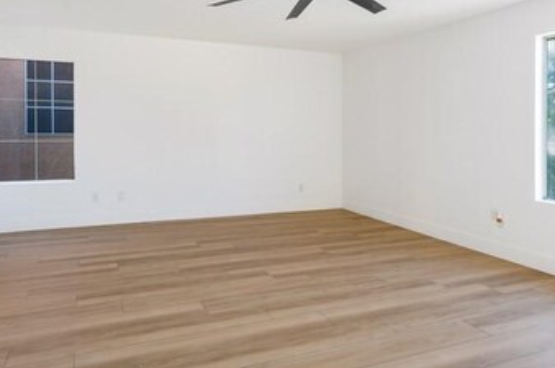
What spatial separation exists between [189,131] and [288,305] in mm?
3133

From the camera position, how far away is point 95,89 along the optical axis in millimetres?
4770

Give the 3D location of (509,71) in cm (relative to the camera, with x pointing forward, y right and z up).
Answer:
(389, 219, 110)

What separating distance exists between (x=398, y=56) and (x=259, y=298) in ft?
12.0

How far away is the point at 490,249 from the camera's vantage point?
425 centimetres

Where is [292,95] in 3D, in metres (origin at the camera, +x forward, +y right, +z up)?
(5.94, 0.19, 1.35)

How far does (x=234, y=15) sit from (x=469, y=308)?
3285 mm

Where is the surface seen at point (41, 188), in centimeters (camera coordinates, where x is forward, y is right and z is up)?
(467, -284, -4)

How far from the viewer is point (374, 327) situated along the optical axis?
104 inches

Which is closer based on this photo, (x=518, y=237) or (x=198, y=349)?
(x=198, y=349)

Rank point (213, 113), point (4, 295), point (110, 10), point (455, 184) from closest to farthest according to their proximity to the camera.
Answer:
point (4, 295), point (110, 10), point (455, 184), point (213, 113)

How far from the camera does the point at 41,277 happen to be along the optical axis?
10.7 feet

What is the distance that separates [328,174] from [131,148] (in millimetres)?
2978

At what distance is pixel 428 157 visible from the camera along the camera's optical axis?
4.89 m

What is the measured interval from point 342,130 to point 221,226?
2539 millimetres

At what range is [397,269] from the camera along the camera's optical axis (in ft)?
12.3

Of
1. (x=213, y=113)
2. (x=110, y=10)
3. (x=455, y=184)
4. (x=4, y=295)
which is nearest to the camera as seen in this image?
(x=4, y=295)

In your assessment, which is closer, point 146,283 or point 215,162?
point 146,283

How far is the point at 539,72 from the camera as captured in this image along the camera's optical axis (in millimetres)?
3707

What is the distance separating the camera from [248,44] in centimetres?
545

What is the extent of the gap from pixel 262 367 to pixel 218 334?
414 millimetres

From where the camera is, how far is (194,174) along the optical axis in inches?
214

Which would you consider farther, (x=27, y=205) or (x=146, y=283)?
(x=27, y=205)
